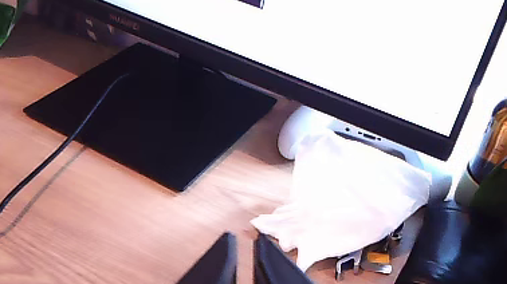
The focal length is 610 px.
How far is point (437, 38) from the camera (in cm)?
39.4
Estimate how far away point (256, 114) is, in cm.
63.1
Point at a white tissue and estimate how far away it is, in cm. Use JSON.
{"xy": [354, 193], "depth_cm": 48.2}
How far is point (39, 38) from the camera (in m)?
0.72
